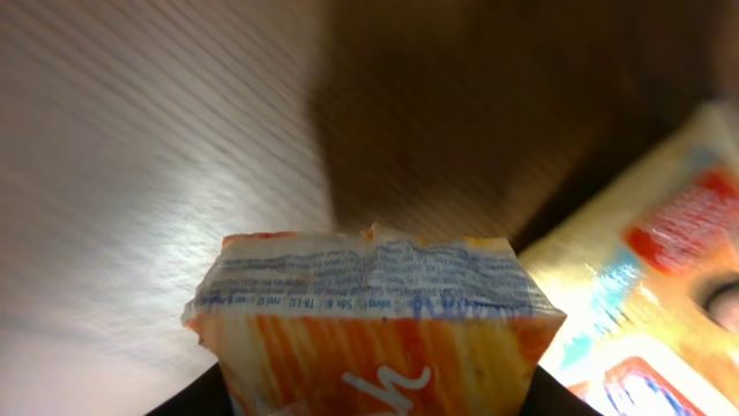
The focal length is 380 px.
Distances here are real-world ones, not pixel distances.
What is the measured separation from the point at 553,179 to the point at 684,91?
50mm

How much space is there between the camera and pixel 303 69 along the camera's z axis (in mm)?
109

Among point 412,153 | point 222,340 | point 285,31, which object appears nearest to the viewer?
point 222,340

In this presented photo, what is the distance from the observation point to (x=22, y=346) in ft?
0.47

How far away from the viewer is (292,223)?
0.13m

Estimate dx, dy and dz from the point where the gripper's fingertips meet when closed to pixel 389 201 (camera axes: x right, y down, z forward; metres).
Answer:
(0.007, -0.036, 0.036)

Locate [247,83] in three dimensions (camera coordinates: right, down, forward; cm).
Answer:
(-3.6, -3.6, 10.9)

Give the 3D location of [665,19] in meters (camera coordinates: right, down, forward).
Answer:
(0.089, -0.058, 0.113)

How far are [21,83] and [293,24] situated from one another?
0.253ft

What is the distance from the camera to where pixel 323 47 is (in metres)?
0.11

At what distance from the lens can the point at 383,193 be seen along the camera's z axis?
0.425 ft

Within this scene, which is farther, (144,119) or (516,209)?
(516,209)

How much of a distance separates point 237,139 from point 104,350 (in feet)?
0.35

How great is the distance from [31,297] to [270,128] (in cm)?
10.9

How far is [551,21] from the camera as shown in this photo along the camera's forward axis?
0.360ft

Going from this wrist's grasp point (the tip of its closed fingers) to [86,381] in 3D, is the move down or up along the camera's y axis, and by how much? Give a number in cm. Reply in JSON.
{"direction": "down", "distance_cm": 3.9}

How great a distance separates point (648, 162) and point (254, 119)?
0.380 feet

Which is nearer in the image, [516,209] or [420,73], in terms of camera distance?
[420,73]

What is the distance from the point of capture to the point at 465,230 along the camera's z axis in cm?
14.0

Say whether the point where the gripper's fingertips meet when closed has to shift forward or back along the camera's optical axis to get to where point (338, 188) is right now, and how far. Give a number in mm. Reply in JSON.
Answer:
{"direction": "forward", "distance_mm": 32}

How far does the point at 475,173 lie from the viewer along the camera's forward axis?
0.426 feet

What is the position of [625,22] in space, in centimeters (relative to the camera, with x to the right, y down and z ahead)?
(7.6, -5.6, 11.2)

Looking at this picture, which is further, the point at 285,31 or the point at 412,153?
the point at 412,153

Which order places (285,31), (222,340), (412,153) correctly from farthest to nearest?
1. (412,153)
2. (285,31)
3. (222,340)

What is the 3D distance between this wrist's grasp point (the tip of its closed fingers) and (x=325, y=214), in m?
0.05

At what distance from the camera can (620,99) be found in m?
0.12
